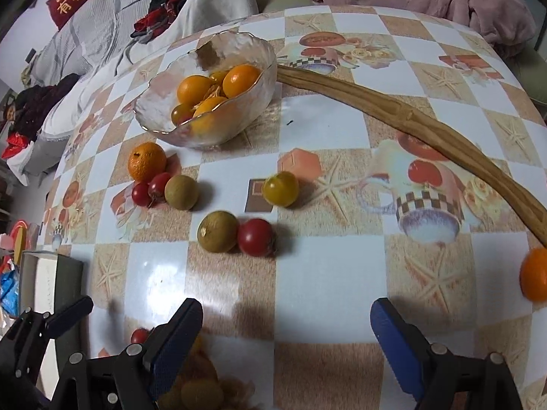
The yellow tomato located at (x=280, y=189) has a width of 2.3 centimeters.
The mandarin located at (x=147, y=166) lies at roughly 15.9 centimeters from the camera.
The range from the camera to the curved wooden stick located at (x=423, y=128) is 13.4 centimeters.
